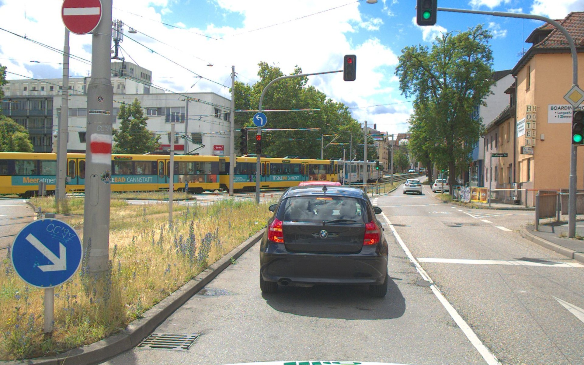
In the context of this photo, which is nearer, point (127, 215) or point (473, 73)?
point (127, 215)

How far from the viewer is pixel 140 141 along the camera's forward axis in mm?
62459

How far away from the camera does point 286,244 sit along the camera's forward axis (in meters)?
6.17

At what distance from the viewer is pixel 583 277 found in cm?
818

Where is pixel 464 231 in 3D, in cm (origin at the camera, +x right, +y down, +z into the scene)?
(516, 152, 1514)

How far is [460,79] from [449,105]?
6.84ft

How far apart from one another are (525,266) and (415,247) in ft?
9.63

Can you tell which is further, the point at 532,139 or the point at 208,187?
the point at 208,187

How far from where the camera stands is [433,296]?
6.65 meters

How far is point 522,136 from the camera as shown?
31083mm

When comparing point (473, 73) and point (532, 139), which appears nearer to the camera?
point (532, 139)

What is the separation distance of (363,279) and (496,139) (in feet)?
126

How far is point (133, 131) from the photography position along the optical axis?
62454mm

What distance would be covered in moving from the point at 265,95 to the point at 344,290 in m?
71.4

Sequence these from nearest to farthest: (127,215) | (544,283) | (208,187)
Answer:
(544,283) → (127,215) → (208,187)

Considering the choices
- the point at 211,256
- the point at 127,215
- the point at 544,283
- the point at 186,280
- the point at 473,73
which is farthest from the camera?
the point at 473,73

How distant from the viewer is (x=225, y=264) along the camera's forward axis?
8426 millimetres

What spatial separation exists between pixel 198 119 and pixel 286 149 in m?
13.7

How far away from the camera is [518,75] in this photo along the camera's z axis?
32635 millimetres

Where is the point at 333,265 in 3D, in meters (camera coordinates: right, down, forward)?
(0.45, 1.02, 6.09)

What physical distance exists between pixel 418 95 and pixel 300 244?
1522 inches

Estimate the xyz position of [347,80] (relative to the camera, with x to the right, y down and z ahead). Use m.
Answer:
(2.11, -3.90, 20.22)

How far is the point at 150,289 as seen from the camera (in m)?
6.06
